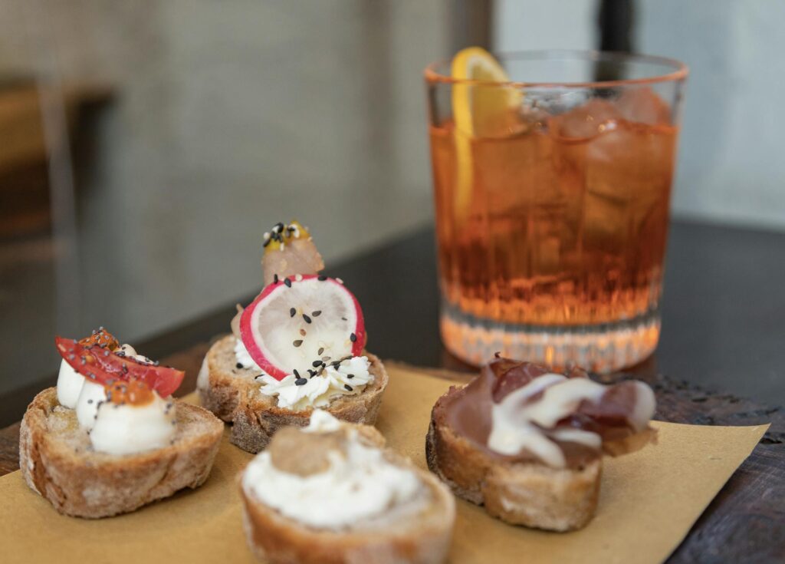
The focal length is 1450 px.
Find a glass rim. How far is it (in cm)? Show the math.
Position in the image: (567, 54)
Endpoints: (424, 72), (688, 67)
Apparent span = √((688 − 424)² + (72 − 67)²) = 264 px
True span ≈ 8.4 cm
Distance from the camera = focal length × true span / apparent span = 1450 × 8.4 / 264 = 46.1 cm
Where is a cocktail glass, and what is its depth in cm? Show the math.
Position in the image: (554, 204)
Endpoints: (540, 360), (568, 54)
Apparent span = √((568 − 540)² + (360 − 54)²) = 307 px
True span ≈ 9.2 cm
Distance from the camera = focal length × true span / apparent span = 1450 × 9.2 / 307 = 43.5 cm
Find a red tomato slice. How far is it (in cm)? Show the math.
Position in the image: (117, 367)
Endpoints: (57, 350), (182, 383)
Apparent span = √((182 − 57)² + (383 − 350)²) = 129 px
True span ≈ 3.3 cm
Distance from the camera = focal length × true span / apparent span = 1450 × 3.3 / 129 = 37.1 cm
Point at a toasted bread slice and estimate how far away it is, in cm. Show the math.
Position in the image: (110, 473)
Endpoints: (21, 460), (211, 461)
Apparent span = √((211 − 21)² + (461 − 460)²) = 190 px
True span ≈ 4.8 cm
Distance from the camera = focal length × true span / apparent span = 1450 × 4.8 / 190 = 36.6 cm
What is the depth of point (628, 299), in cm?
44.1
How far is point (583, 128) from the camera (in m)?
0.423
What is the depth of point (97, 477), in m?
0.356
